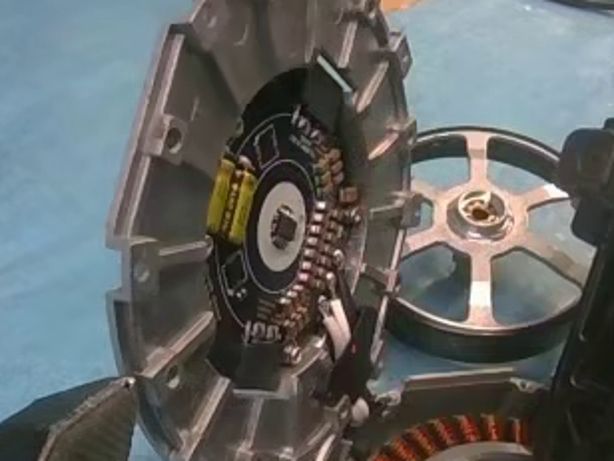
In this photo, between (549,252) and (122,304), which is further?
(549,252)

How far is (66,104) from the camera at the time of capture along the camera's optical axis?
325 millimetres

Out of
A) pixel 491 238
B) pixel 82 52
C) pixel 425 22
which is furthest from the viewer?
pixel 425 22

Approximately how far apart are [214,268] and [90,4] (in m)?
0.324

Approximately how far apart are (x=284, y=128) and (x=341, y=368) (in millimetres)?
50

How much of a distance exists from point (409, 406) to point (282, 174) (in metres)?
0.066

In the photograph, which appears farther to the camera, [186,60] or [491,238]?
[491,238]

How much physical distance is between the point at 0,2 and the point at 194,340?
34.0cm

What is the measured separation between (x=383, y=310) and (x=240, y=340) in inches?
1.83

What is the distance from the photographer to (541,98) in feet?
1.240

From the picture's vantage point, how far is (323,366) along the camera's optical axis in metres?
0.151

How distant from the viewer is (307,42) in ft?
0.427

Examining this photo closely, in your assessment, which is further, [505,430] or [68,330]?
[68,330]

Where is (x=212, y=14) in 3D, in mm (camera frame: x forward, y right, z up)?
(107, -12, 28)

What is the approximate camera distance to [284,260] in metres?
0.142

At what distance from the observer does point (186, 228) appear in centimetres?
11.1

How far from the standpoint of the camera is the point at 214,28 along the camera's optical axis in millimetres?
107

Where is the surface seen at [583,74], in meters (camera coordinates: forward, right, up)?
(0.407, 0.138, 0.077)

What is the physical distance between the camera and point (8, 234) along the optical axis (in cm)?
25.3

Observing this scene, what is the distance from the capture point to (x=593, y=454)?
0.143m

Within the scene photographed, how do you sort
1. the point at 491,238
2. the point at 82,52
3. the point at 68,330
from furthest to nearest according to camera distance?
1. the point at 82,52
2. the point at 491,238
3. the point at 68,330

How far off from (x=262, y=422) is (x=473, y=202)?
0.144 metres

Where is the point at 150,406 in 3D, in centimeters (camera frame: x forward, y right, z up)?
(10.6, -2.2, -2.4)
